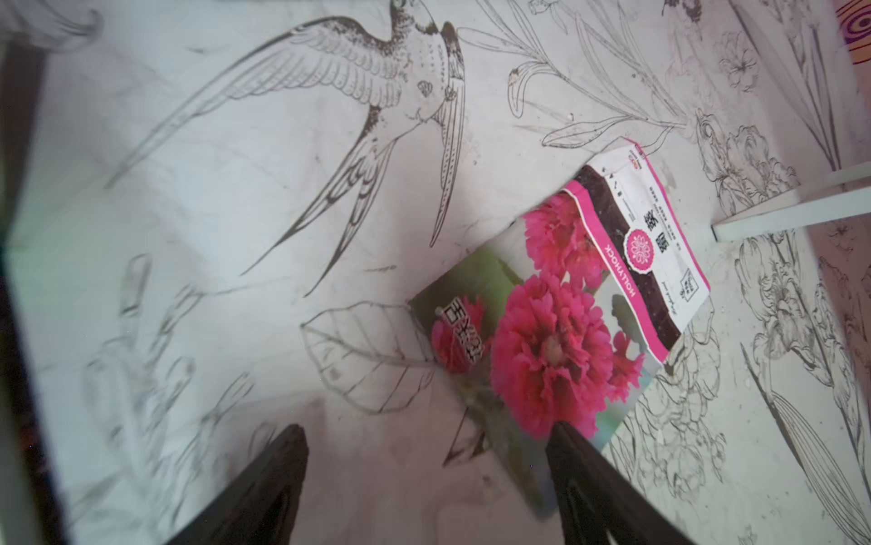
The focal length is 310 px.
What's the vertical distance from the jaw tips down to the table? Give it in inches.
1.1 inches
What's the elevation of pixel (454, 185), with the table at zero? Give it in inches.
0.0 inches
